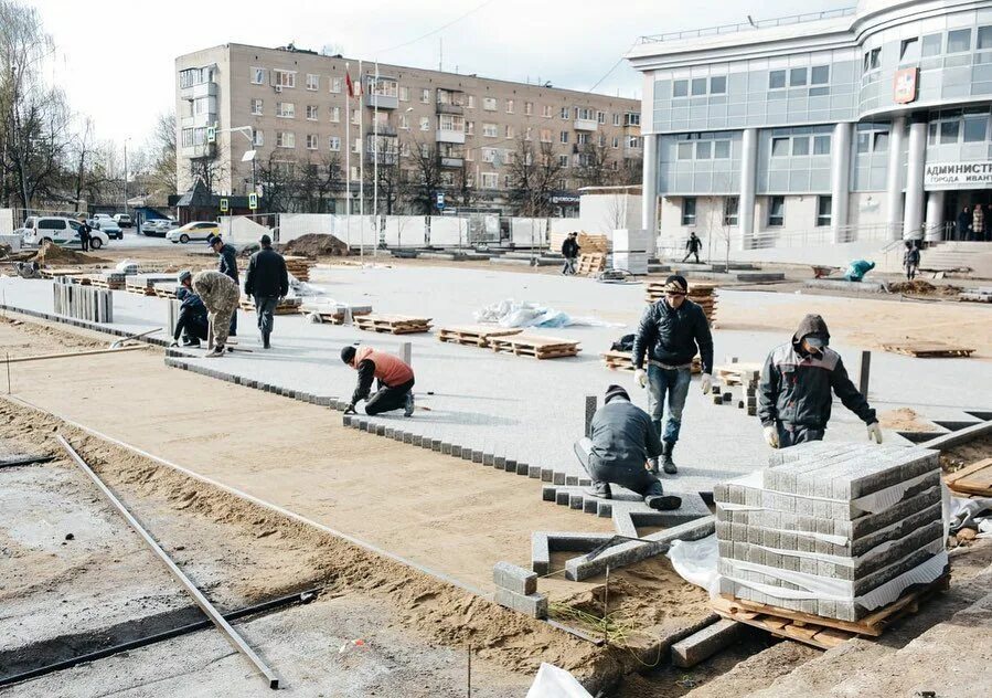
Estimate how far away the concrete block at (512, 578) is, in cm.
640.6
